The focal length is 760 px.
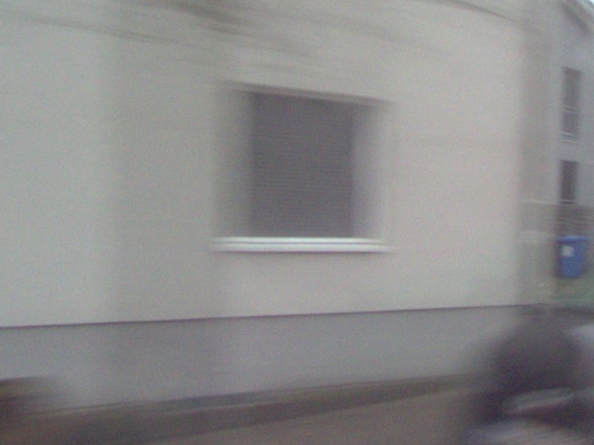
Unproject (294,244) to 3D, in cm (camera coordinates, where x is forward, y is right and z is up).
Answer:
(661, 0, -18)

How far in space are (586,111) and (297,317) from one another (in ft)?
67.1

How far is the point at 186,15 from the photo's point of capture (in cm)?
250

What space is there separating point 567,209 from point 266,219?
1543 centimetres

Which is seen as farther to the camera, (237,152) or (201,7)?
(237,152)

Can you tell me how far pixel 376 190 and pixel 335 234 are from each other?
58 centimetres

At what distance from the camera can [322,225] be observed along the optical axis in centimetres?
689

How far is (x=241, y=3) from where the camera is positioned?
245 cm

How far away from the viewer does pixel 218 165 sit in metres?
6.37

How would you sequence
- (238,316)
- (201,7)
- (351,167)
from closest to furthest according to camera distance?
1. (201,7)
2. (238,316)
3. (351,167)

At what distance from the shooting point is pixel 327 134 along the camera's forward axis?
689 centimetres

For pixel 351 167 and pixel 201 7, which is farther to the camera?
pixel 351 167

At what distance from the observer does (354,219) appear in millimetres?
7022

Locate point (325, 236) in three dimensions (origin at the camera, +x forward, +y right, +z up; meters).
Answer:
(6.88, 0.27, -0.12)

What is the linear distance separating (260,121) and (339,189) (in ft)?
3.05

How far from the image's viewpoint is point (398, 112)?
277 inches

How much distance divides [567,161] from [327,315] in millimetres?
19469

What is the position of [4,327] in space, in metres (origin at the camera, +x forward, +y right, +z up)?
(5.76, -2.08, -0.73)

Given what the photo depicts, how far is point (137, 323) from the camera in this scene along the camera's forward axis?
6134mm

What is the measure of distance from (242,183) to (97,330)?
1638 mm

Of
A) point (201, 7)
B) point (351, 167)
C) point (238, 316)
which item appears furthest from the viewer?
point (351, 167)

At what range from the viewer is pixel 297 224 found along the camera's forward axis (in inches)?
268

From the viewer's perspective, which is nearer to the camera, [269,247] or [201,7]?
[201,7]
